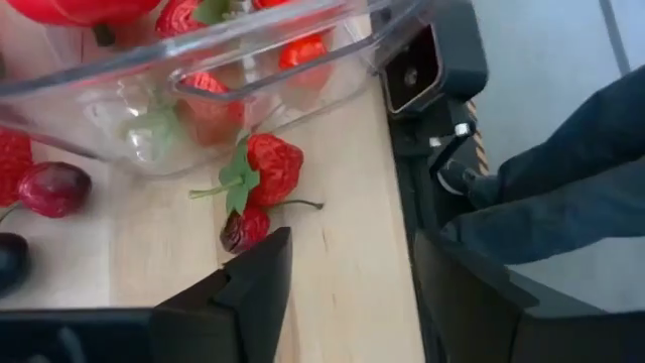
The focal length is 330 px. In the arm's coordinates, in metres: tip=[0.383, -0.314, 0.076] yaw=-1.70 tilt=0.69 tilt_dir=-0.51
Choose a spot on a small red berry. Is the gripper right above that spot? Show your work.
Small red berry: pixel (245, 231)
Going straight down, the gripper lands at: (312, 253)
Offset right in the picture: about -0.033 m
Offset up in the picture: about 0.008 m
Picture right, in the arm's axes = (cos(yaw), sin(yaw)) = (cos(-1.70), sin(-1.70)) = (-0.129, -0.992)
Picture up, in the arm's axes = (-sin(yaw), cos(yaw)) = (0.992, -0.129)
Move = offset right * picture right + offset up * picture up = -0.033 * (-0.129, -0.992) + 0.008 * (0.992, -0.129) = (0.012, 0.032) m
New position = tip + move = (0.383, -0.314) + (0.012, 0.032) = (0.395, -0.282) m
Distance to move = sqrt(0.012^2 + 0.032^2) = 0.034 m
Lined up (within 0.02 m)? 0.034 >= 0.02, so no
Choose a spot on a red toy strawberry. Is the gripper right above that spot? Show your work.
Red toy strawberry: pixel (16, 162)
Going straight down, the gripper lands at: (312, 253)
Offset right in the picture: about -0.121 m
Offset up in the picture: about 0.030 m
Picture right, in the arm's axes = (cos(yaw), sin(yaw)) = (cos(-1.70), sin(-1.70)) = (-0.129, -0.992)
Picture up, in the arm's axes = (-sin(yaw), cos(yaw)) = (0.992, -0.129)
Move = offset right * picture right + offset up * picture up = -0.121 * (-0.129, -0.992) + 0.030 * (0.992, -0.129) = (0.045, 0.116) m
New position = tip + move = (0.383, -0.314) + (0.045, 0.116) = (0.428, -0.198) m
Distance to move = sqrt(0.045^2 + 0.116^2) = 0.124 m
Lined up (within 0.02 m)? 0.124 >= 0.02, so no
